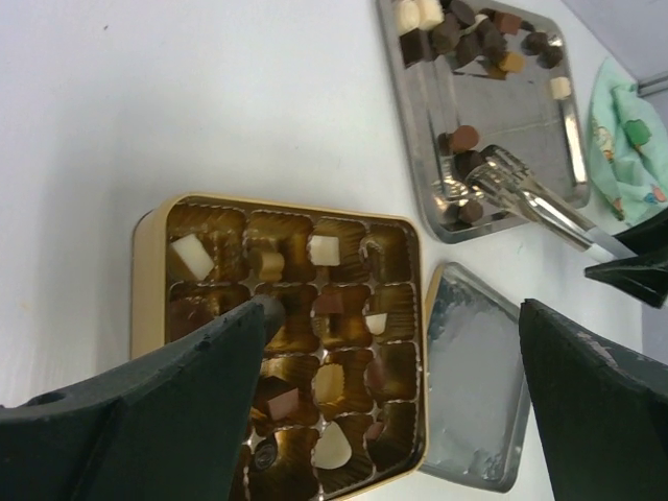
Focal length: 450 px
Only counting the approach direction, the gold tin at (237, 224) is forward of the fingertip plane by 0.101 m.
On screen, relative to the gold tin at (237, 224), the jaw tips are lower.
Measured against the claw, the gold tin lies left.
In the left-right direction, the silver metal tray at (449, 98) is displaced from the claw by 0.058 m right.
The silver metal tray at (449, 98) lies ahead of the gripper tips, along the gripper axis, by 0.333 m.
